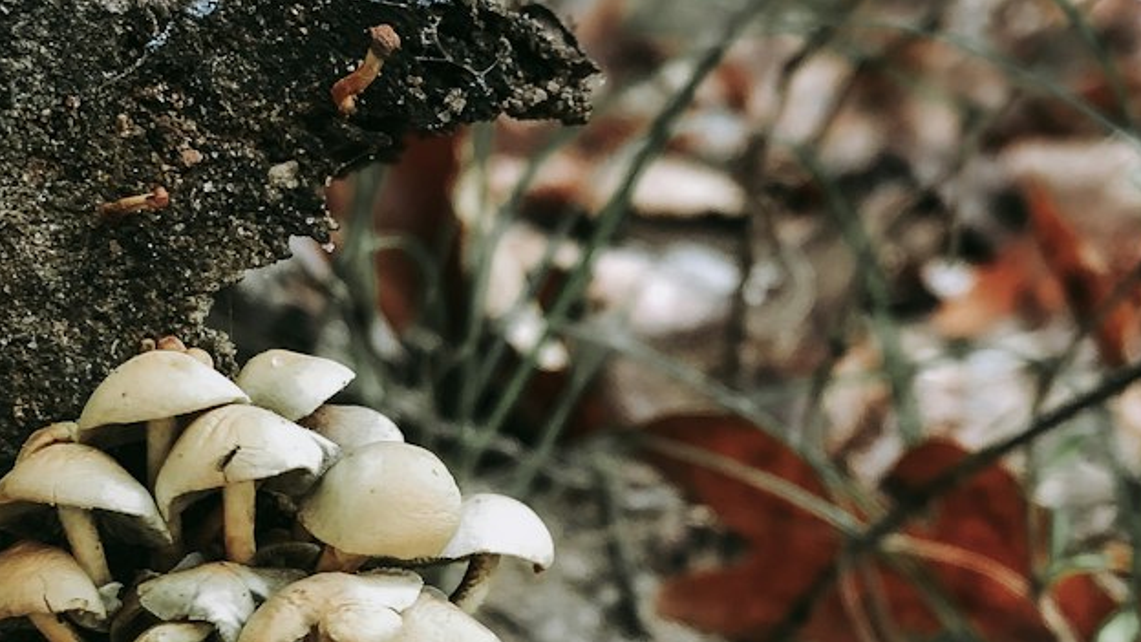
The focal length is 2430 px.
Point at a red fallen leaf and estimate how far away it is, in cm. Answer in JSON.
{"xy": [853, 589], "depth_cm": 45.9}
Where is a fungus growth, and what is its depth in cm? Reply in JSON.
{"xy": [213, 620], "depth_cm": 28.9}
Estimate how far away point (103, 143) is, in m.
0.299
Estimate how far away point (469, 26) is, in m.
0.321
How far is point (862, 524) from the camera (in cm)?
46.2
